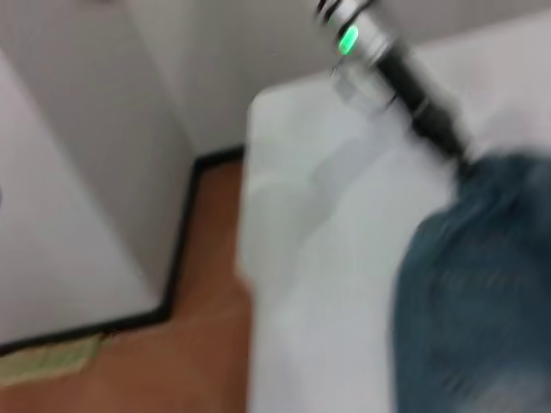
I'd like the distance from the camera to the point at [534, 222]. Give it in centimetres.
48 centimeters
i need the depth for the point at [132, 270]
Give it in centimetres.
144 centimeters
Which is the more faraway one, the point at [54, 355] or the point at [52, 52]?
the point at [54, 355]
